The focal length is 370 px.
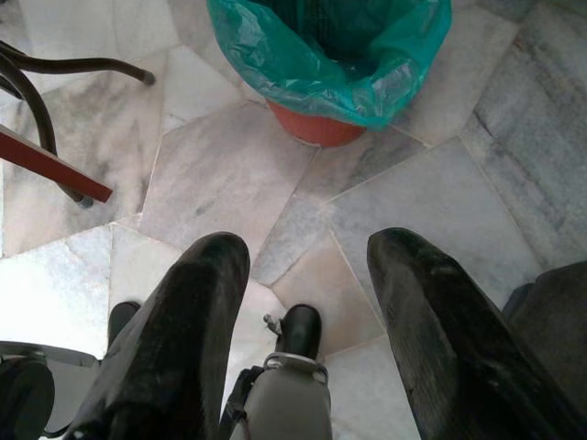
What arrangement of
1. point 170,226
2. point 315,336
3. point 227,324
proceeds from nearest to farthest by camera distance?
1. point 227,324
2. point 315,336
3. point 170,226

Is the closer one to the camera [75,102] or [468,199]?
[468,199]

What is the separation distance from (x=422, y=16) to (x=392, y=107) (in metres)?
0.132

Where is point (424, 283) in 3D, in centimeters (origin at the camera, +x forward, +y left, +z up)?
(6.9, -2.4, -1.3)

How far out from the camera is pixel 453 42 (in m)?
0.675

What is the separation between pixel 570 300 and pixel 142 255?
0.651 m

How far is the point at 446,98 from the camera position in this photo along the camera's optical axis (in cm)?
66.4

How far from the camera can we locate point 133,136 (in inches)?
27.89

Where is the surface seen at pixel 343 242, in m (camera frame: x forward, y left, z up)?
(0.647, -0.084, -0.046)

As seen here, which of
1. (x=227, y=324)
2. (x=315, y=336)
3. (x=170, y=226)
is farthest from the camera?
(x=170, y=226)

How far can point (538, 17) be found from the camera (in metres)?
0.666

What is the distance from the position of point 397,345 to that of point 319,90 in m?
0.359

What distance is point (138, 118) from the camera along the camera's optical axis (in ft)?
2.336

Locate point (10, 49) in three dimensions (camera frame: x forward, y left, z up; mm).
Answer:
(507, 394, 232)

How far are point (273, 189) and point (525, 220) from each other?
1.431 feet

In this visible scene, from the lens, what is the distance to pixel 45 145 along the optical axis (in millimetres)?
554

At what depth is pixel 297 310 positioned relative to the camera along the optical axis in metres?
0.621

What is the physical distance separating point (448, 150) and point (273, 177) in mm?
314

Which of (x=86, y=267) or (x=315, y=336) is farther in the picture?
(x=86, y=267)

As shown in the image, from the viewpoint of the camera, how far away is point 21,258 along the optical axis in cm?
69.5

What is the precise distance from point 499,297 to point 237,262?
0.639 metres

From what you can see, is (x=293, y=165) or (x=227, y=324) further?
(x=293, y=165)

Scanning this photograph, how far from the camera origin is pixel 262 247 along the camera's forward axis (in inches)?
25.94
